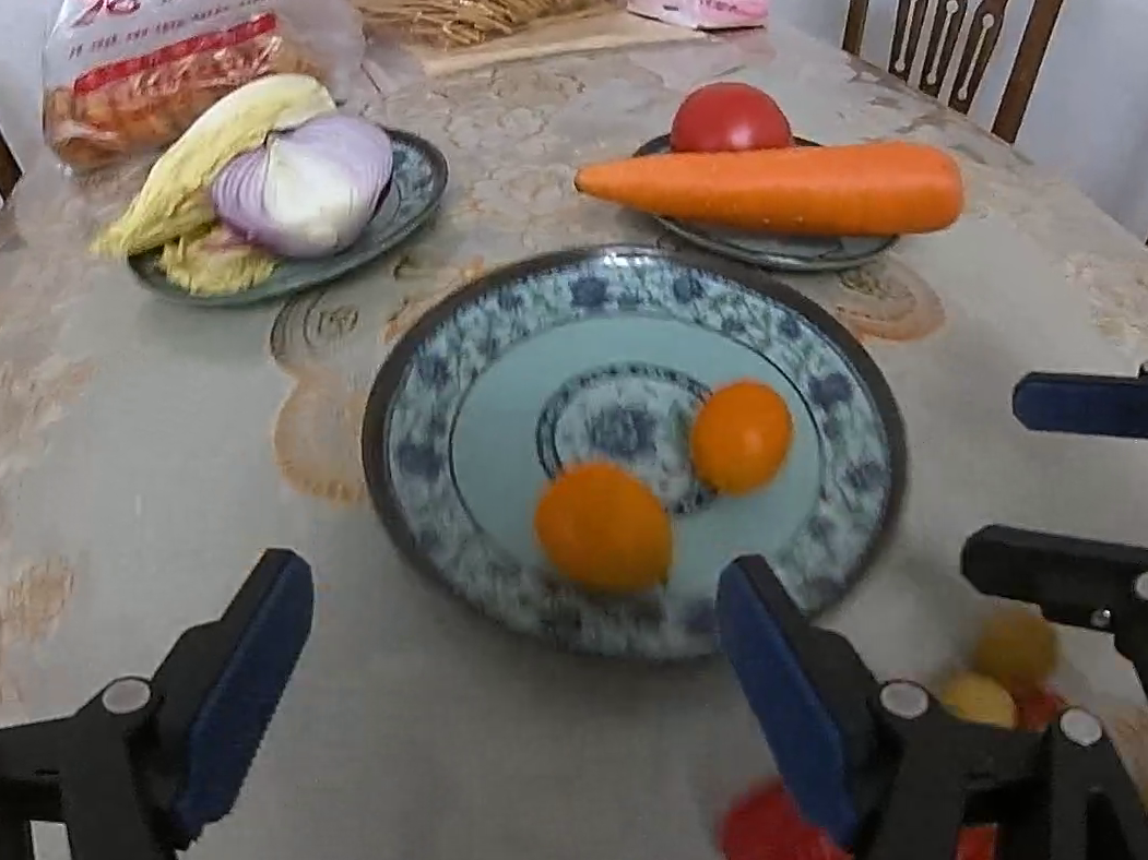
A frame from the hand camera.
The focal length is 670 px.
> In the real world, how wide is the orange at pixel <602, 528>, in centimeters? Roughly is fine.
3 centimeters
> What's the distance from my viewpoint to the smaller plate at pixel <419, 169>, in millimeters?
349 millimeters
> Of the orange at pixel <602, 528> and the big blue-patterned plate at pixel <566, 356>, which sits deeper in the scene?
The big blue-patterned plate
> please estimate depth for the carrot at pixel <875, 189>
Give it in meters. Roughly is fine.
0.25 meters
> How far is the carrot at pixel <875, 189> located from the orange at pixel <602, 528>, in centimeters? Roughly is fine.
20 centimeters
